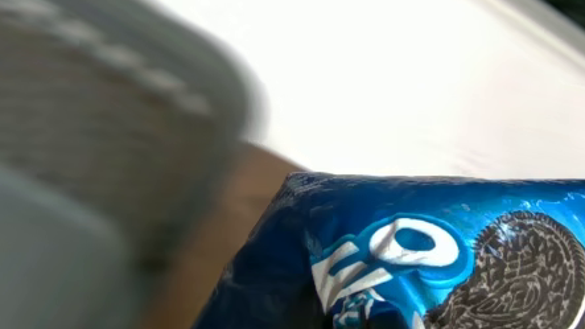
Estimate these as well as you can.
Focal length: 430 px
measured depth of the surface at (351, 312):
7.5 centimetres
the surface at (571, 83) depth:
47.4 centimetres
camera-to-surface at (128, 116) distance:
39.2 centimetres
the surface at (431, 109) depth:
54.5 centimetres
the surface at (284, 316) or the surface at (184, 16) farther away:
The surface at (184, 16)
camera range to the surface at (503, 27):
45.5 centimetres
